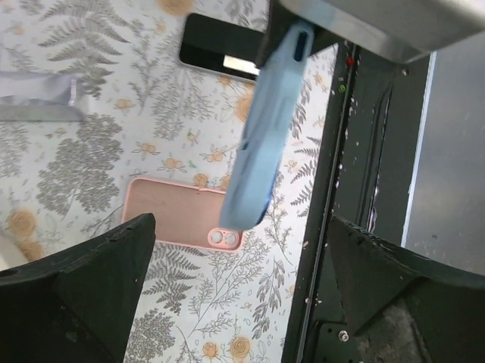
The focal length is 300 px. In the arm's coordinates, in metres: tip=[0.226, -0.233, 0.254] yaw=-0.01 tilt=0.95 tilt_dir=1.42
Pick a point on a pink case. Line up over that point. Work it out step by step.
Pink case: pixel (186, 211)
Going straight down, the gripper lands at: (239, 222)
Gap right in the picture ≈ -0.023 m
Gap up in the picture ≈ 0.001 m
Picture right, in the arm's axes = (cos(yaw), sin(yaw)) = (cos(-0.01), sin(-0.01)) = (1.000, -0.010)
Picture up, in the arm's axes = (-sin(yaw), cos(yaw)) = (0.010, 1.000)
Move = gap right × picture right + gap up × picture up = -0.023 × (1.000, -0.010) + 0.001 × (0.010, 1.000) = (-0.023, 0.001) m
New position = tip + move = (0.226, -0.233) + (-0.023, 0.001) = (0.203, -0.232) m
Length of the move = √((-0.023)² + 0.001²) = 0.023 m
Lined up before moving (within 0.02 m)? 0.023 ≥ 0.02, so no
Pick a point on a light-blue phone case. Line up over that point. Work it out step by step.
Light-blue phone case: pixel (280, 79)
Going straight down, the gripper lands at: (239, 222)
Gap right in the picture ≈ 0.017 m
Gap up in the picture ≈ 0.070 m
Picture right, in the arm's axes = (cos(yaw), sin(yaw)) = (cos(-0.01), sin(-0.01)) = (1.000, -0.010)
Picture up, in the arm's axes = (-sin(yaw), cos(yaw)) = (0.010, 1.000)
Move = gap right × picture right + gap up × picture up = 0.017 × (1.000, -0.010) + 0.070 × (0.010, 1.000) = (0.018, 0.070) m
New position = tip + move = (0.226, -0.233) + (0.018, 0.070) = (0.244, -0.163) m
Length of the move = √(0.018² + 0.070²) = 0.072 m
Lined up before moving (within 0.02 m)? 0.072 ≥ 0.02, so no
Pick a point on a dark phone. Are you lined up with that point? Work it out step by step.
Dark phone: pixel (216, 45)
Going straight down, the gripper lands at: (239, 222)
Gap right in the picture ≈ 0.008 m (measured in the arm's xy plane; from this camera angle, the point appears left of the landing spot)
Gap up in the picture ≈ 0.216 m
Picture right, in the arm's axes = (cos(yaw), sin(yaw)) = (cos(-0.01), sin(-0.01)) = (1.000, -0.010)
Picture up, in the arm's axes = (-sin(yaw), cos(yaw)) = (0.010, 1.000)
Move = gap right × picture right + gap up × picture up = 0.008 × (1.000, -0.010) + 0.216 × (0.010, 1.000) = (0.010, 0.216) m
New position = tip + move = (0.226, -0.233) + (0.010, 0.216) = (0.236, -0.017) m
Length of the move = √(0.010² + 0.216²) = 0.216 m
Lined up (within 0.02 m)? 0.216 ≥ 0.02, so no
